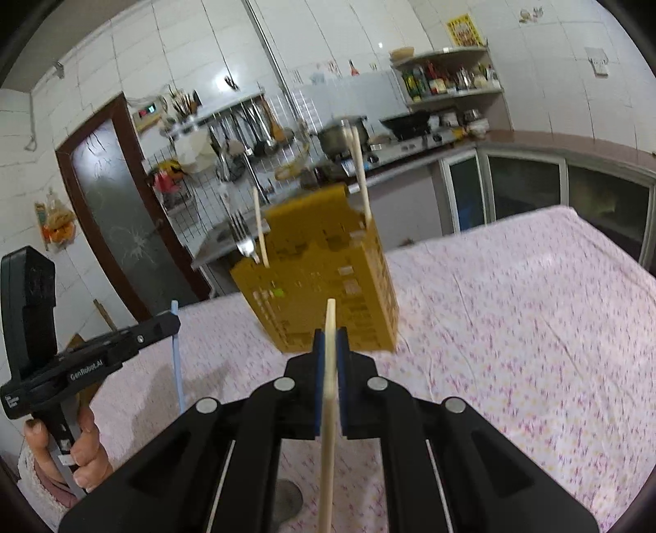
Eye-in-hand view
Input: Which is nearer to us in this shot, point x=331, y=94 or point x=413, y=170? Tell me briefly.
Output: Looks like point x=413, y=170.
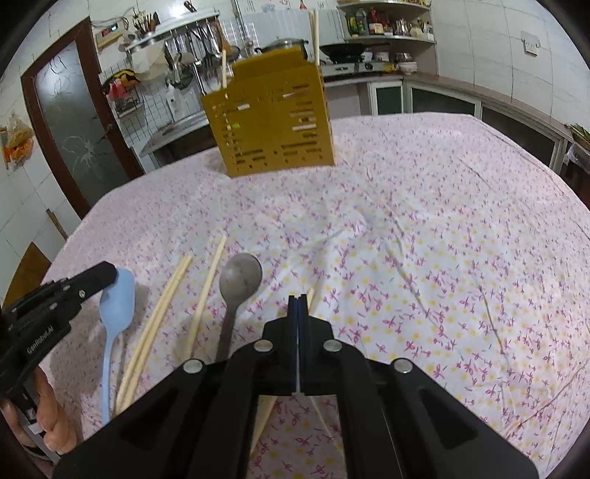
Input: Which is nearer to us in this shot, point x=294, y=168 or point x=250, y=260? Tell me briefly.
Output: Looks like point x=250, y=260.
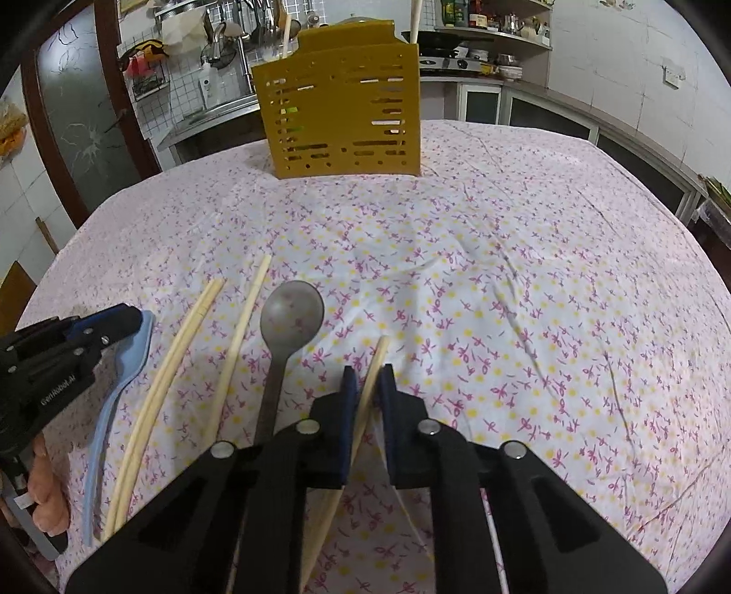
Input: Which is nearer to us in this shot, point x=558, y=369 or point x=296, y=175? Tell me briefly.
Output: Looks like point x=558, y=369.
